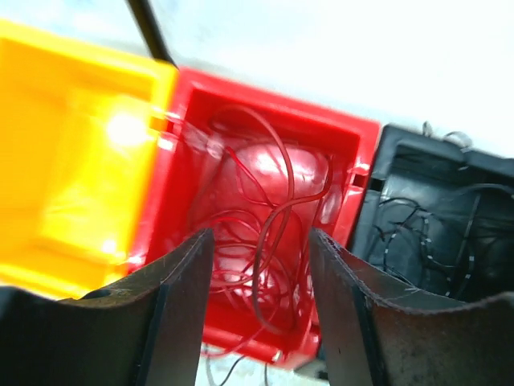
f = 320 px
What's the straight-line gap from fingertip to the yellow bin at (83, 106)? Roughly is fine.
Answer: about 0.21m
